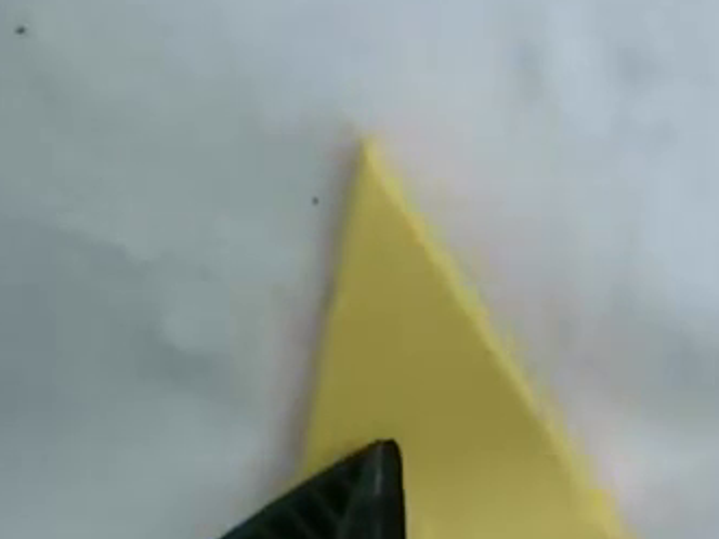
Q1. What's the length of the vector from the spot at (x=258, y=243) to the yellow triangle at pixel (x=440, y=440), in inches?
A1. 1.4 inches

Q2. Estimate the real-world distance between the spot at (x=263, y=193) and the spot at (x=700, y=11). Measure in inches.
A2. 2.3 inches

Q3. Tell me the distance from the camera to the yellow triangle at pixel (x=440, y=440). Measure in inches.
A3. 5.2 inches

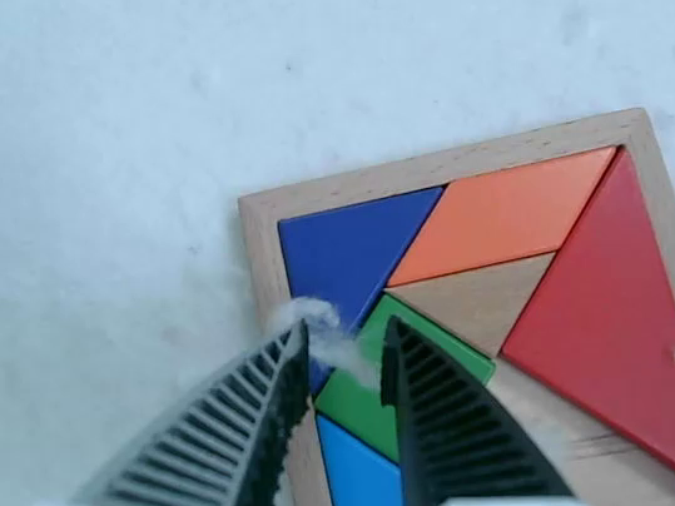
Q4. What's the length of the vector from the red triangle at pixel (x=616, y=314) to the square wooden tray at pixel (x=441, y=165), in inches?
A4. 2.2 inches

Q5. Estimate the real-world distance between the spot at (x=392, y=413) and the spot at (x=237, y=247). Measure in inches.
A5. 2.3 inches

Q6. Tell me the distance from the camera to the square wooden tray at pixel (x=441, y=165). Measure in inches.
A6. 5.9 inches

